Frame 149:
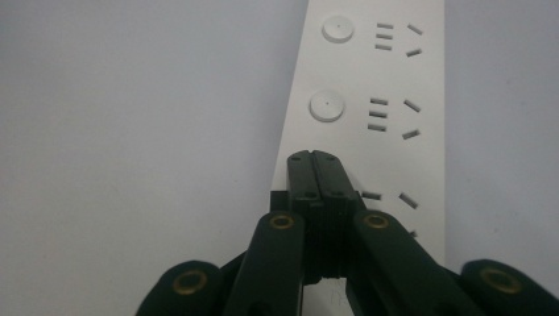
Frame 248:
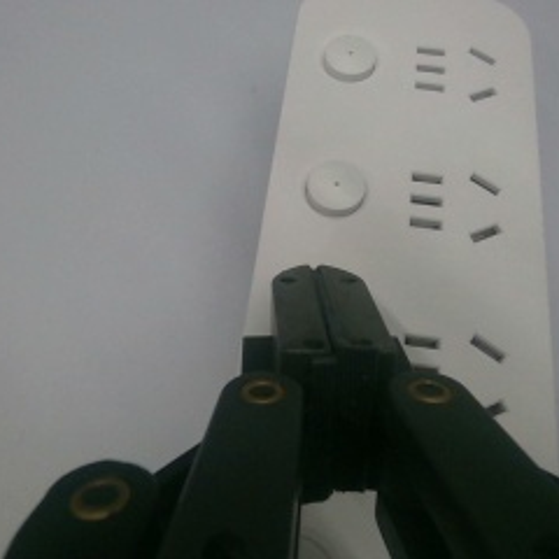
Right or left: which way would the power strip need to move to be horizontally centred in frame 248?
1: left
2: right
1: left
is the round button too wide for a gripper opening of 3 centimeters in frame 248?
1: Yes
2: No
2: No
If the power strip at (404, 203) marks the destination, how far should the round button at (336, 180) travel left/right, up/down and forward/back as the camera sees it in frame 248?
right 1.6 centimeters, then down 0.6 centimeters, then back 0.1 centimeters
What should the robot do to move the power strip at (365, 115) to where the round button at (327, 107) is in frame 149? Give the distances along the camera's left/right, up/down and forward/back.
left 1.6 centimeters, then up 0.3 centimeters, then forward 0.0 centimeters
